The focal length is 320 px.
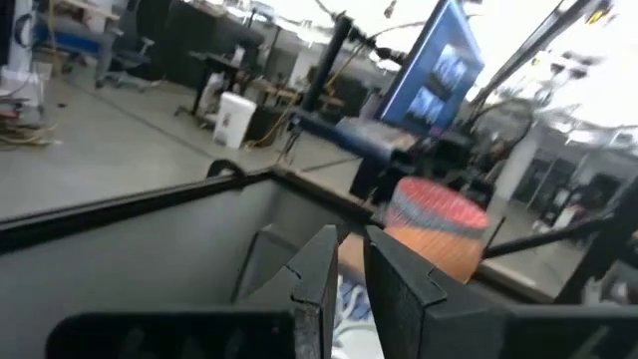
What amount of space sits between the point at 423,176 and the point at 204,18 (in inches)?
199.67

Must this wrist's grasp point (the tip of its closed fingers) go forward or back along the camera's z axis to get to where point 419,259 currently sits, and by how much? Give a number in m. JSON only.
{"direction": "back", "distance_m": 0.031}

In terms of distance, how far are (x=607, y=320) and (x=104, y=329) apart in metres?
0.055

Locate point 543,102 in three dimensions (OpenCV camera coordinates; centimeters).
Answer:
(308.8, -112.4, 444.6)

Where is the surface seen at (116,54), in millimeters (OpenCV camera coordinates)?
(-2748, -1721, 4273)

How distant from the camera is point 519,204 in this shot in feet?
16.009

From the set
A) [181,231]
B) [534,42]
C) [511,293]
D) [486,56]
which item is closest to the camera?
[181,231]

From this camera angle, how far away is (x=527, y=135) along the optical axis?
15.284 feet

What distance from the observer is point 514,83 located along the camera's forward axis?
14.633 feet

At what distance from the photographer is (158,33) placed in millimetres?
4495

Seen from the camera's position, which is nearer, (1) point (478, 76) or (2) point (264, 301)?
(2) point (264, 301)

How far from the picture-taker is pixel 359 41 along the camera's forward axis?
4.058 ft

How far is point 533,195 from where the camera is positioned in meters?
4.789

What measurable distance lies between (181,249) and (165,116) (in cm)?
409.5

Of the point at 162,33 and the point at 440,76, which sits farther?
the point at 162,33

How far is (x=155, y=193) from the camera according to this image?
1.573 ft

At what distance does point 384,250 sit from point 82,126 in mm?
3426

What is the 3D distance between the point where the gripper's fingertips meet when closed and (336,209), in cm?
65.3

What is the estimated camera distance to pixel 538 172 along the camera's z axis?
4.712 metres

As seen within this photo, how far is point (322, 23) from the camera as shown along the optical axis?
4563 millimetres

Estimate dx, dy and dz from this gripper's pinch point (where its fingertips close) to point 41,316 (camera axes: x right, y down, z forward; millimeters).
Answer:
(-233, 87, 145)

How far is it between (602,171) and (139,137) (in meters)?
5.749

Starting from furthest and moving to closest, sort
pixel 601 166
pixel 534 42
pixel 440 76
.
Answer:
pixel 601 166
pixel 534 42
pixel 440 76

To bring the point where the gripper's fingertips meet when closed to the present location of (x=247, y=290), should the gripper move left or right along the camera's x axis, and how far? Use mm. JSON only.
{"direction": "left", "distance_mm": 95}

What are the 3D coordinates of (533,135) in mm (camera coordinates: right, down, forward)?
(3076, -695, 4642)

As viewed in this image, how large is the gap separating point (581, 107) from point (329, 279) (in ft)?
18.297

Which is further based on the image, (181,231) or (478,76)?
(478,76)
